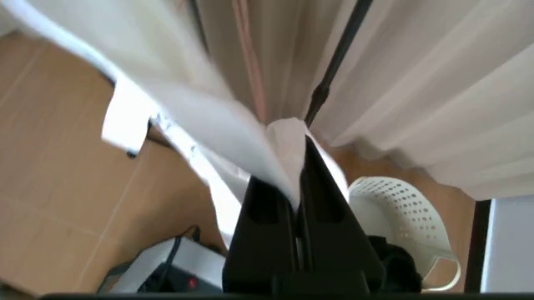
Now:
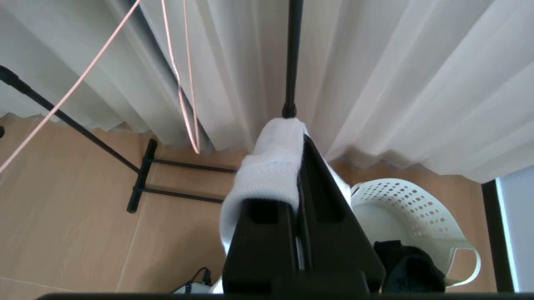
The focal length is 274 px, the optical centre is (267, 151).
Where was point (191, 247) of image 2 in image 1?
[184, 202]
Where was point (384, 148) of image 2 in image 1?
[392, 146]
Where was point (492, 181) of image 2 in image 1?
[487, 200]
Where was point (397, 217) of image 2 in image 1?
[388, 215]
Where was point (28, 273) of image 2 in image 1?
[23, 195]
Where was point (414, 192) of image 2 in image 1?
[413, 196]
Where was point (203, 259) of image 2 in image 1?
[194, 216]
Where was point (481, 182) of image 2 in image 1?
[477, 199]
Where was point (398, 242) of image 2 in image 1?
[383, 239]
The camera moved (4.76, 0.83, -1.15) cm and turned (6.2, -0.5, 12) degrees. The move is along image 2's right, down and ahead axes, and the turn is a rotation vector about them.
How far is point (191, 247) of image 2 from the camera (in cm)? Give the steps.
Match in image 1: (184, 202)
Lens distortion: small
With the camera's turn undone = (184, 202) rotated by (-6.2, 0.5, -12) degrees = (200, 250)
Parallax in x = 200 - 191 = 9 px, too small to triangulate
Depth by eye ≈ 129.6 cm
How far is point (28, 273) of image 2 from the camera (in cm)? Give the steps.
Match in image 1: (23, 195)
Lens distortion: small
With the camera's turn undone = (23, 195) rotated by (-6.2, 0.5, -12) degrees = (37, 277)
Parallax in x = 37 - 28 = 9 px, too small to triangulate
Depth by eye ≈ 125.4 cm
